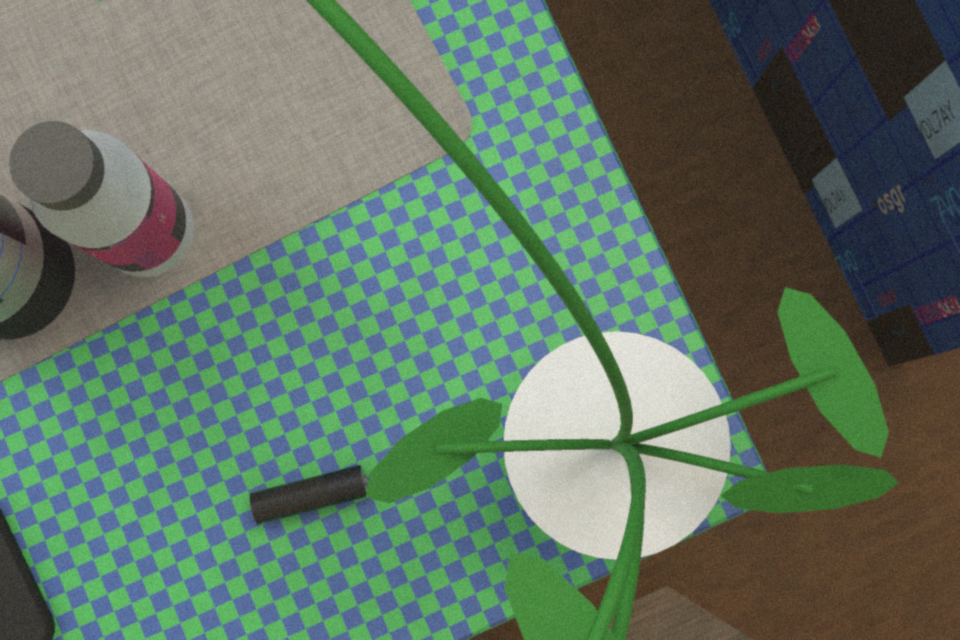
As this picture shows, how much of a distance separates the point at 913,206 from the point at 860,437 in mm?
725

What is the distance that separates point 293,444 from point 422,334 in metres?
0.076

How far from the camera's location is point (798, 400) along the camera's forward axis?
128.0cm

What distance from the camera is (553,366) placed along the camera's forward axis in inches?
18.35

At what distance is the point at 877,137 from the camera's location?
106.9cm

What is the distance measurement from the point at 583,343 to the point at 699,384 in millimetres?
47

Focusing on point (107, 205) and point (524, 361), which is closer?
point (107, 205)

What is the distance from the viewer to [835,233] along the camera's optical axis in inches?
49.88

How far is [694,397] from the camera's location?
46.4 cm

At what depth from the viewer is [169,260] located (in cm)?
53.7

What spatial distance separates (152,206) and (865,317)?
969mm

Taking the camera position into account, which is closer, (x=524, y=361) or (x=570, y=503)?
(x=570, y=503)

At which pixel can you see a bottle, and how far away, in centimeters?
(101, 198), 44.9 centimeters

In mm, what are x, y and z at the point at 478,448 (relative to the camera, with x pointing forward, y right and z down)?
(412, -1, 44)

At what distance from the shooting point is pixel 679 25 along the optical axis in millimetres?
1331

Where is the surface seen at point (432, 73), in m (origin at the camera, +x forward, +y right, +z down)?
(0.560, -0.022, -0.114)

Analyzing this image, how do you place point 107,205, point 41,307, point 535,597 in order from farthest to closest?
point 41,307
point 107,205
point 535,597

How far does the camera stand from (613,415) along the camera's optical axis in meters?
0.464
